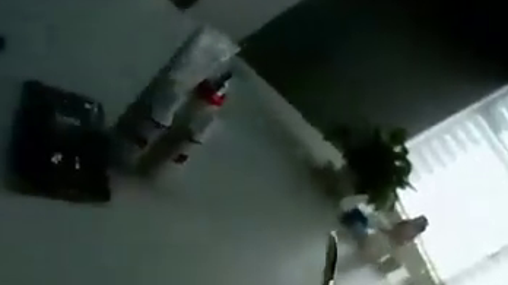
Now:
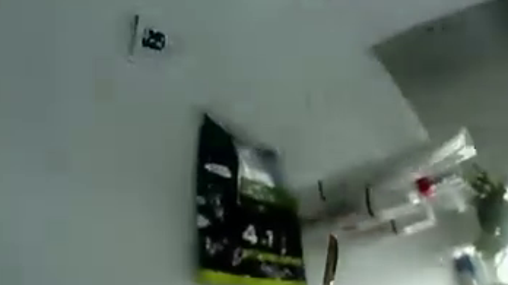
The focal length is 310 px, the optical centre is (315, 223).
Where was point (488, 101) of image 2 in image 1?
[361, 72]
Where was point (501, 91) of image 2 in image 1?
[372, 60]
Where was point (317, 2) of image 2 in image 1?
[153, 4]
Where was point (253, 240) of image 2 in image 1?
[59, 162]
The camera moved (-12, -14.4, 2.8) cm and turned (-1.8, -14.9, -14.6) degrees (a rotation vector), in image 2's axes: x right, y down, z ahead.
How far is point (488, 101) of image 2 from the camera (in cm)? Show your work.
Same point in image 1: (361, 72)
Lens distortion: too large to triangulate
Depth by eye ≈ 220.9 cm
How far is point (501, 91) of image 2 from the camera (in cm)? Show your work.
Same point in image 1: (372, 60)
Lens distortion: too large to triangulate
Depth by eye ≈ 214.5 cm
